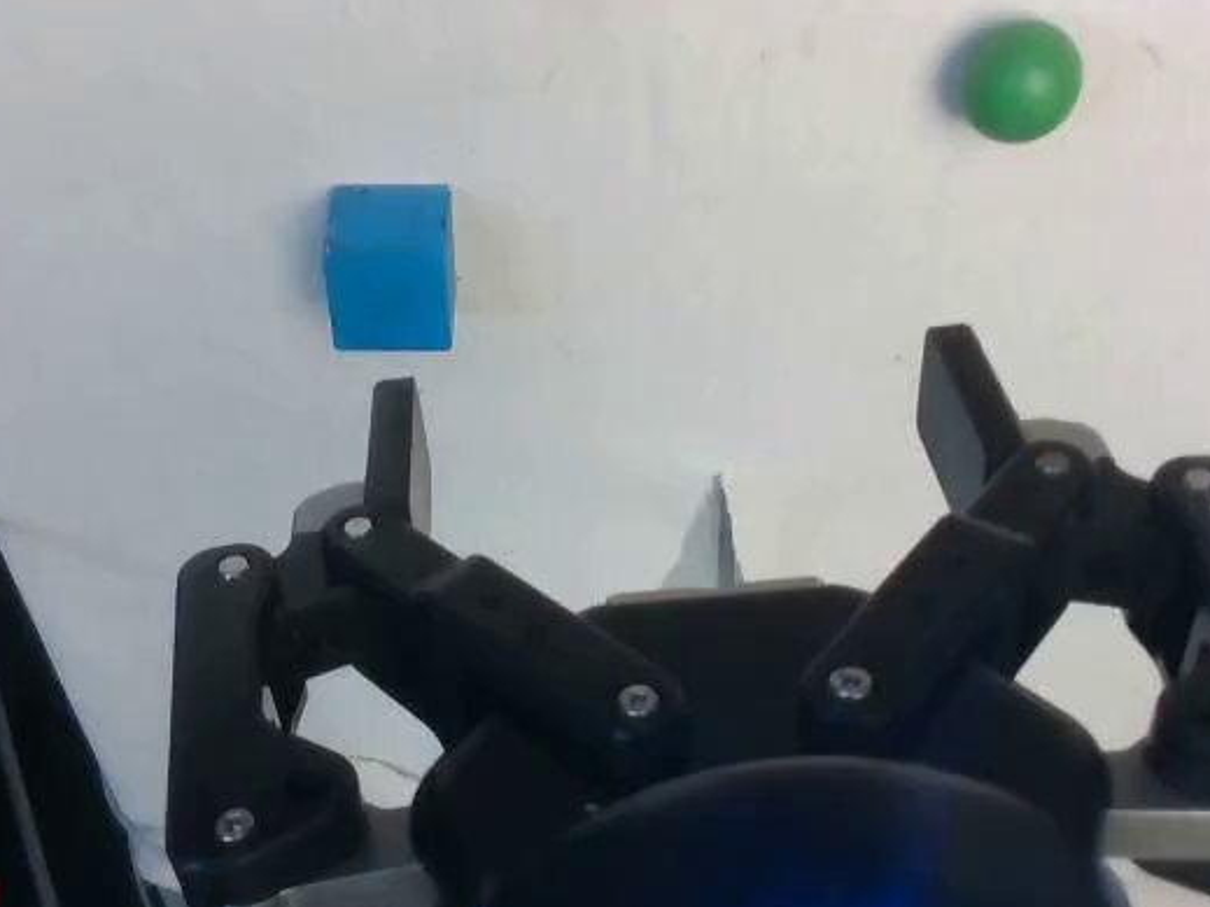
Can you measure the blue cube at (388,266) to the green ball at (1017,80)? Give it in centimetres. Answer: About 24.2 cm.
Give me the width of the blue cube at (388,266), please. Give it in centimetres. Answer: About 5.2 cm.
